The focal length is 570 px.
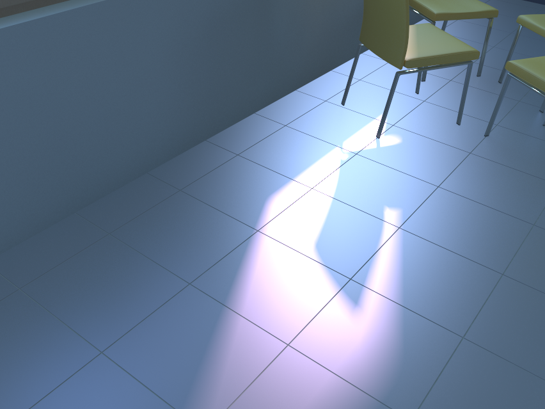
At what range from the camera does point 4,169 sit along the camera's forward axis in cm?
177

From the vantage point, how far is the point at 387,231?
6.82ft

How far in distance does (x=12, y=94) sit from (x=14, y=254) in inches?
21.2

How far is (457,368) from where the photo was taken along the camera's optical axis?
159 centimetres

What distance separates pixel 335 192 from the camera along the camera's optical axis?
7.42ft

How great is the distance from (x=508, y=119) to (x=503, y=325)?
1.45 meters

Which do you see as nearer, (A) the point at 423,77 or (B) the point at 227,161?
(B) the point at 227,161

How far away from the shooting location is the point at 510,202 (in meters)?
2.26

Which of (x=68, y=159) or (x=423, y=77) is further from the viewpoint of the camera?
(x=423, y=77)

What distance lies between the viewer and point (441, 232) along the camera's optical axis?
82.2 inches

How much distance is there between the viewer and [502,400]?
59.8 inches

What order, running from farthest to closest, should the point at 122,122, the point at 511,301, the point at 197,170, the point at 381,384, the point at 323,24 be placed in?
the point at 323,24 > the point at 197,170 > the point at 122,122 > the point at 511,301 > the point at 381,384

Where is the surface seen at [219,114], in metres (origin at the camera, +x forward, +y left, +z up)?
(2.56, 0.24, 0.40)

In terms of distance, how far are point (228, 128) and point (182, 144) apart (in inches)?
11.5

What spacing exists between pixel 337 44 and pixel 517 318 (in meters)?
1.93

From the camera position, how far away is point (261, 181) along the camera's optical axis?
2303mm

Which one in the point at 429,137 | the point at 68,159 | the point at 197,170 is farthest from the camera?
the point at 429,137

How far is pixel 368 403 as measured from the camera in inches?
58.7

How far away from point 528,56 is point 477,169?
1.54 m

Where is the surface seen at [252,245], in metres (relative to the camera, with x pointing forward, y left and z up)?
(1.98, 0.07, -0.14)

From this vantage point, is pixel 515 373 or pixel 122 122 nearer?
pixel 515 373

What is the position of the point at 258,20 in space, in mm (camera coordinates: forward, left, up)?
(2517, 61, 814)

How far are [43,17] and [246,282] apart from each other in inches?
39.8
